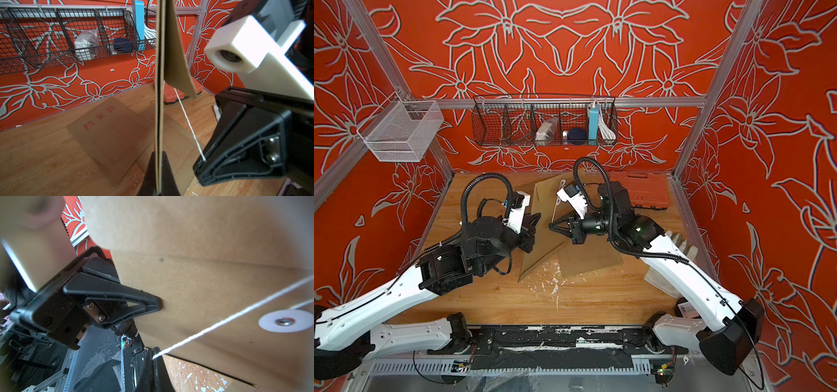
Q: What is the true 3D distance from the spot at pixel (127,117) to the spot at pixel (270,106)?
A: 520mm
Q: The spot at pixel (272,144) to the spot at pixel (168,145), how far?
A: 400mm
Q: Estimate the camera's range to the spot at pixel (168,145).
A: 458mm
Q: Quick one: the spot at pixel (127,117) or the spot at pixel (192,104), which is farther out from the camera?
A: the spot at pixel (192,104)
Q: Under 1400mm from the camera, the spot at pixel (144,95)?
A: yes
